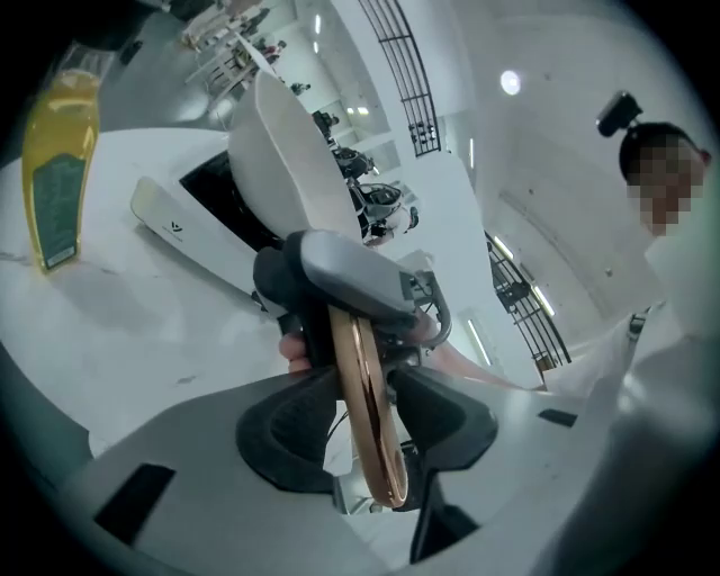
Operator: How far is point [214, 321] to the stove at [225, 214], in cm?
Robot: 13.9 centimetres
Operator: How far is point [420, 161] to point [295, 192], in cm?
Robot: 484.3 centimetres
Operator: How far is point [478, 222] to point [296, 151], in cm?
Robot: 288.9 centimetres
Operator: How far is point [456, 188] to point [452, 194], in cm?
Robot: 20.2 centimetres
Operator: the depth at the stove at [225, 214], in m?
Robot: 0.168 metres
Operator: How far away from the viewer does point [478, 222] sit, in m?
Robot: 2.276 metres
